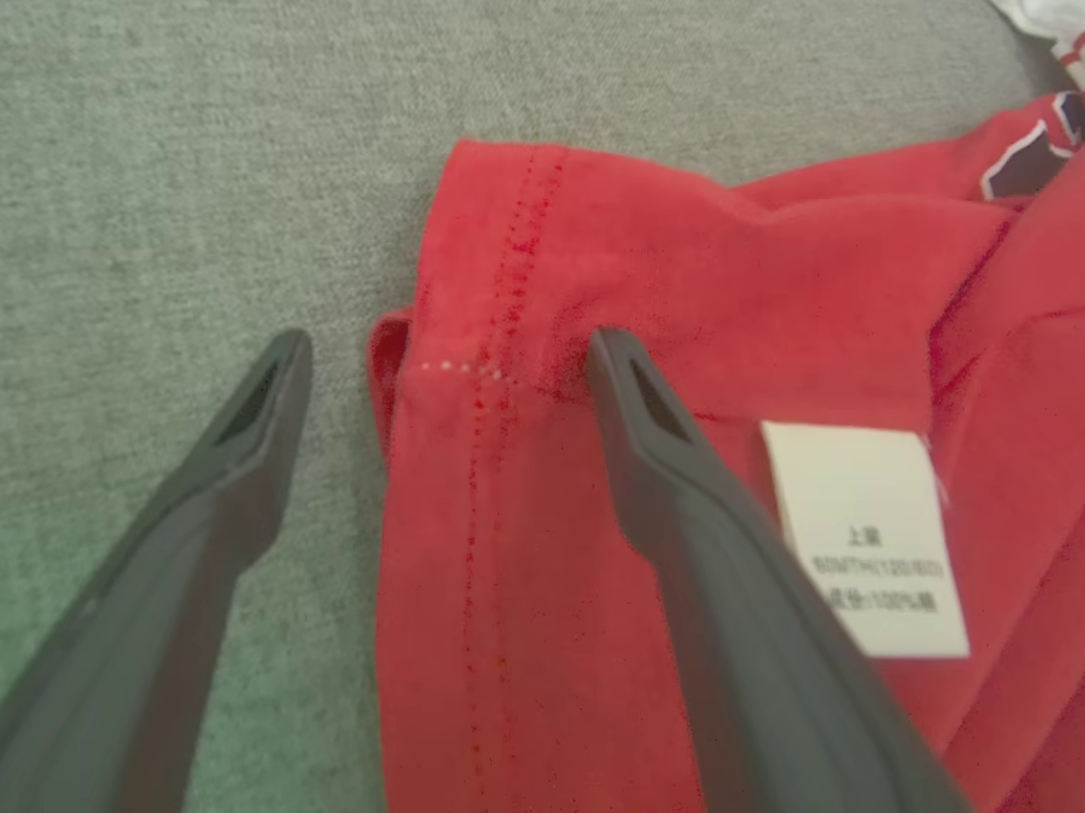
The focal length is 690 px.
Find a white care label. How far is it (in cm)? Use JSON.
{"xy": [851, 474], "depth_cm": 10.2}
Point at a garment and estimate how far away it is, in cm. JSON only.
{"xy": [1047, 292], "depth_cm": 12.5}
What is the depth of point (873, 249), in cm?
11.6
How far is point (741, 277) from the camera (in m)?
0.113
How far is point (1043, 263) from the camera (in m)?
0.128
